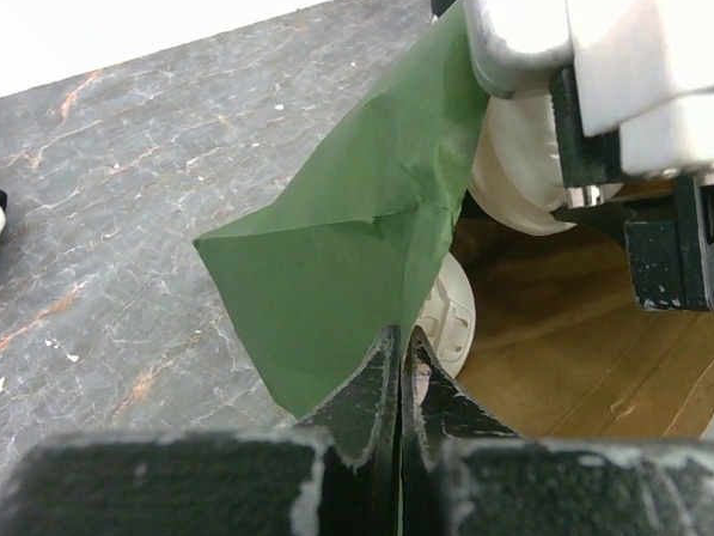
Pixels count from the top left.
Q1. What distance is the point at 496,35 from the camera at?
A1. 6 cm.

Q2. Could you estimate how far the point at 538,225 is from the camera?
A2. 22 cm.

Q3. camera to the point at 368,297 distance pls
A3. 16 cm.

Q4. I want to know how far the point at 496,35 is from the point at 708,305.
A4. 8 cm.

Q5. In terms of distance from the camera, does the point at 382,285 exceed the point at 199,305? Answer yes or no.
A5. No.

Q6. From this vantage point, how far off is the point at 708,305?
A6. 10 cm.

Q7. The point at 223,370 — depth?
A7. 37 cm.

